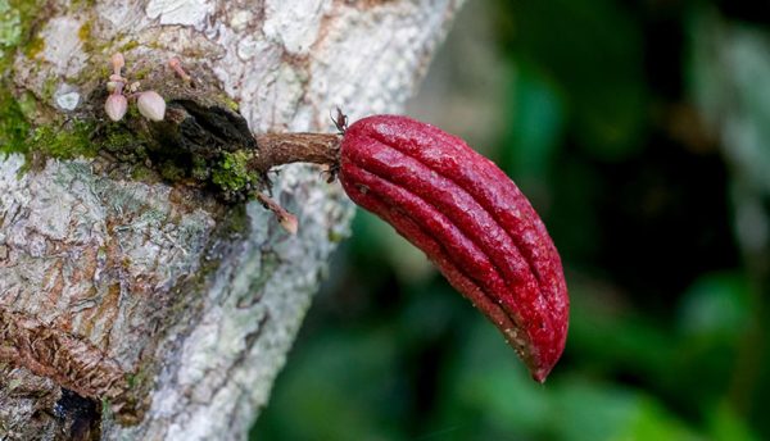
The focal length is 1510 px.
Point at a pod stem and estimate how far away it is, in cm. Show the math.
Location: (295, 150)
Endpoints: (254, 155), (339, 146)
Size in the image = √((339 − 254)² + (155 − 146)²) = 85 px
True size ≈ 2.5 cm
Depth = focal length × true size / size in the image = 1510 × 2.5 / 85 = 44.4 cm
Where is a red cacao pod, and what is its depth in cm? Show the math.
Location: (465, 226)
Endpoints: (362, 121), (565, 341)
Size in the image = √((565 − 362)² + (341 − 121)²) = 299 px
True size ≈ 8.8 cm
Depth = focal length × true size / size in the image = 1510 × 8.8 / 299 = 44.4 cm
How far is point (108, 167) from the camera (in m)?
0.433
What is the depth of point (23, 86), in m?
0.436
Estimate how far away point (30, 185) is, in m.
0.429
